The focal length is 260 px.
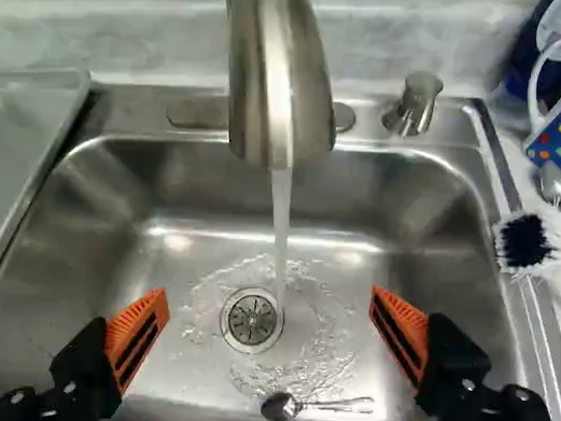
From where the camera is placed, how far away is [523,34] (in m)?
0.326

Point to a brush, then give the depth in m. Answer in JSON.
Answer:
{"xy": [527, 241], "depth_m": 0.244}

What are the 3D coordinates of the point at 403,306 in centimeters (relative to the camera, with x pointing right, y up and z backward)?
(7.1, -5.6, -14.8)

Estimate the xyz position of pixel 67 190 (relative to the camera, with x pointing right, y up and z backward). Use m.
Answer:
(-0.292, 0.028, -0.339)

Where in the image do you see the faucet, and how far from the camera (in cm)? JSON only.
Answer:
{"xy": [279, 73], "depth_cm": 11.1}

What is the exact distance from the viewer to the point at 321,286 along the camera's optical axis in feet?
1.501

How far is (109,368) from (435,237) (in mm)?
384

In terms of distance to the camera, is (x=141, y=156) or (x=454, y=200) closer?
(x=454, y=200)

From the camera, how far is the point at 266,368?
1.322ft

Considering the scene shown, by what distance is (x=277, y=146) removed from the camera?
117mm

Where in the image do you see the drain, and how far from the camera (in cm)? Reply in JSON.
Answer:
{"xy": [252, 319], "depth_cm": 44.2}

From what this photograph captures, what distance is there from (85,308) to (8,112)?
12.97 inches

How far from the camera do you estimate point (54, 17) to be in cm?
35.1

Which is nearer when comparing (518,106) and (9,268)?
(9,268)

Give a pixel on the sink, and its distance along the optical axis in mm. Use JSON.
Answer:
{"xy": [172, 176], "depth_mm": 411}

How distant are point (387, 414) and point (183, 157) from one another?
0.490 meters

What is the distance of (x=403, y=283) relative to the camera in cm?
43.1

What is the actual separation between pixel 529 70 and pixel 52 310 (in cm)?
66.9

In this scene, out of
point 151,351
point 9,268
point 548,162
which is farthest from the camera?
point 151,351

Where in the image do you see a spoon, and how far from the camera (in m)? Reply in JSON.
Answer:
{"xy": [281, 407], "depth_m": 0.374}

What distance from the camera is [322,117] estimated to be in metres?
0.119

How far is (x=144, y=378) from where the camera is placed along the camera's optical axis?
38.6 centimetres
